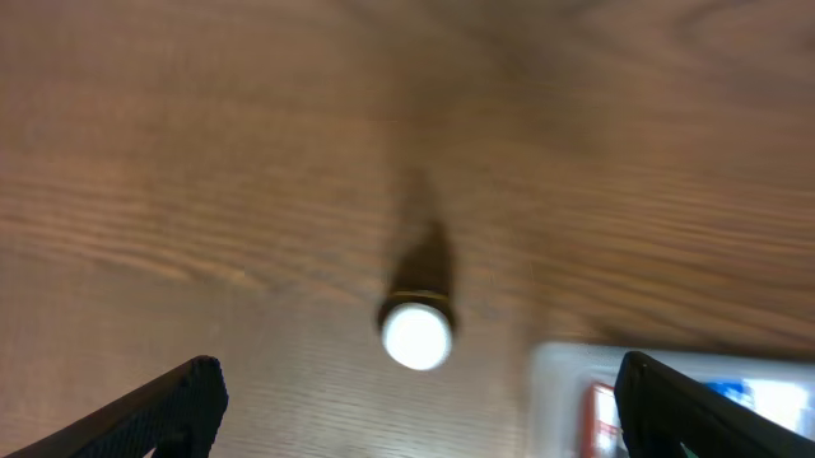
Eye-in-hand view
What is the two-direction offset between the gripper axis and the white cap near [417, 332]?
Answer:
right: 0.1in / down: 2.4in
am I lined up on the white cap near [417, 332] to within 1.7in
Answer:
no
